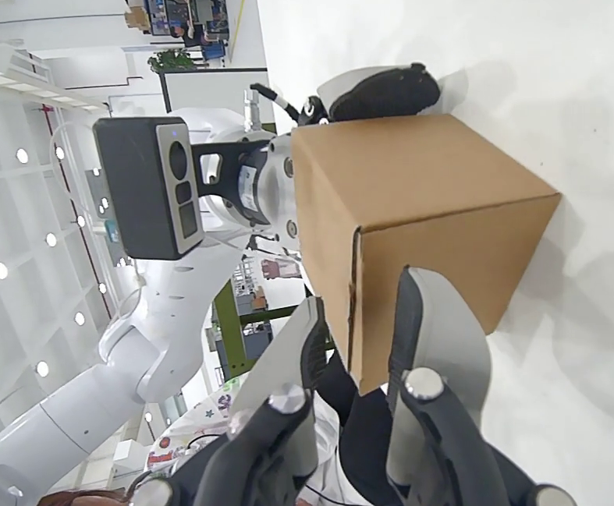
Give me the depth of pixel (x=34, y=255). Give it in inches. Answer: About 240.4 in.
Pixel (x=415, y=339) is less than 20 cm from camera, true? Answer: Yes.
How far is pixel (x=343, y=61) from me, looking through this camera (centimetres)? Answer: About 30.9 cm.
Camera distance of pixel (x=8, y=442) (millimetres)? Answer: About 431 mm.
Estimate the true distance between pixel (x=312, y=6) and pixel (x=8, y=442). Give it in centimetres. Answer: About 56.7 cm.
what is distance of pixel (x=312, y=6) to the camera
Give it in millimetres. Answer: About 357 mm.
